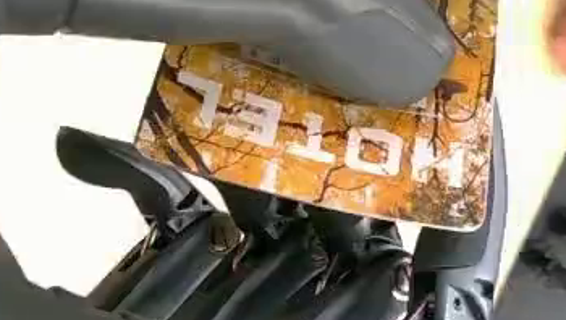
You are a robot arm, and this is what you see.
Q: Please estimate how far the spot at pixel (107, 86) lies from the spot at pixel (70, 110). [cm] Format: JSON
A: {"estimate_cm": 1.8}
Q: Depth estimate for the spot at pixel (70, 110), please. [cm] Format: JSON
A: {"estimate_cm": 30.3}
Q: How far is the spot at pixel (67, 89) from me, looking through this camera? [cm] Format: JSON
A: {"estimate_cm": 29.9}
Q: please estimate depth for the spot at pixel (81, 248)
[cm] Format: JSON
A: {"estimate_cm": 33.7}
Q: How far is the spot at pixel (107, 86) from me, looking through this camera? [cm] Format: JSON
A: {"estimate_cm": 30.9}
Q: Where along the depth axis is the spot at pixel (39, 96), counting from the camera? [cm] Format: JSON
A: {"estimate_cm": 29.3}
